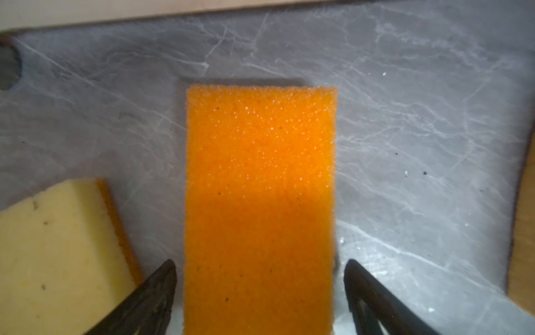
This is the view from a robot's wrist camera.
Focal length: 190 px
If the robot picked up the orange sponge at column 260, row 203, would it need to carry it left or right to reach the upturned pale sponge at column 58, row 255?
Left
The orange sponge at column 260, row 203 is the goal: which vertical direction on screen gets the upturned pale sponge at column 58, row 255 there?
Up
